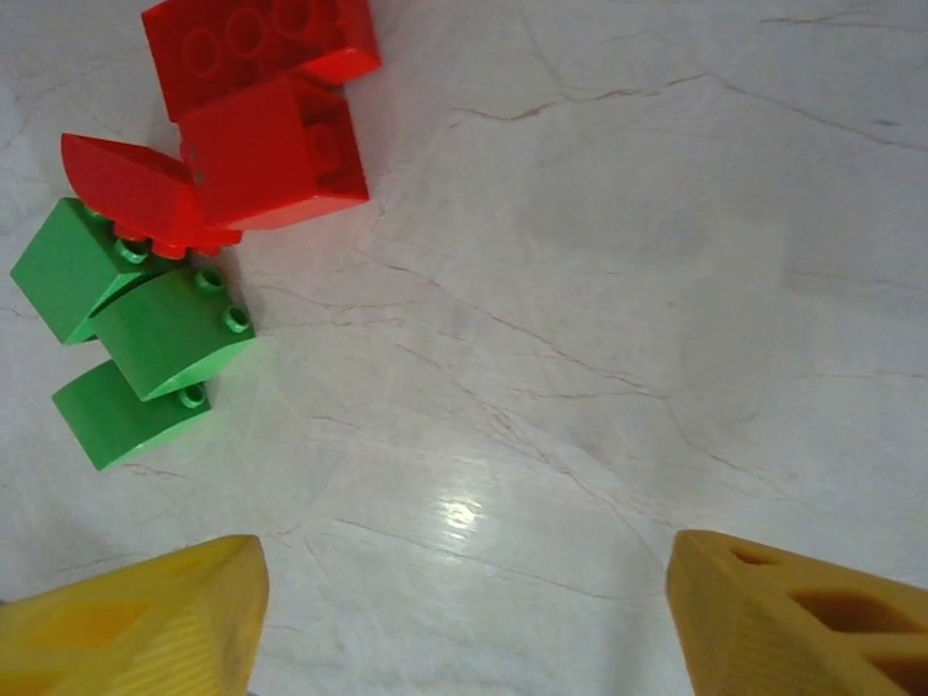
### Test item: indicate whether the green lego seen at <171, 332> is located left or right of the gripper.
left

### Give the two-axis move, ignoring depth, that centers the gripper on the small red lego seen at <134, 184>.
left: 9.8 cm / up: 4.2 cm

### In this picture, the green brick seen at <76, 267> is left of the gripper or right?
left

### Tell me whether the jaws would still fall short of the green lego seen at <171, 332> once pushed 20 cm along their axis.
no

